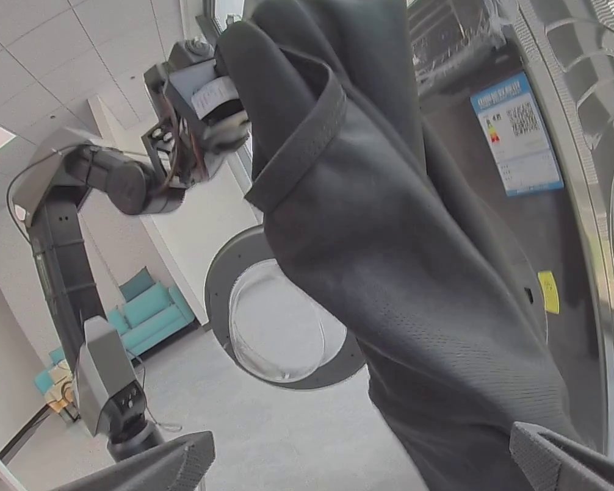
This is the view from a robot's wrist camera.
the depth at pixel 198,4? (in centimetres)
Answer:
278.4 cm
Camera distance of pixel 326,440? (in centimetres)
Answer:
93.0 cm
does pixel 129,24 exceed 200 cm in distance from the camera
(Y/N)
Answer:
Y
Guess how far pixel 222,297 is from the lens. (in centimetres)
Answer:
79.9 cm
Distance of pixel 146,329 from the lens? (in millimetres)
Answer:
4070 mm
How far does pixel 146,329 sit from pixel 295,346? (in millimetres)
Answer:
4035 mm
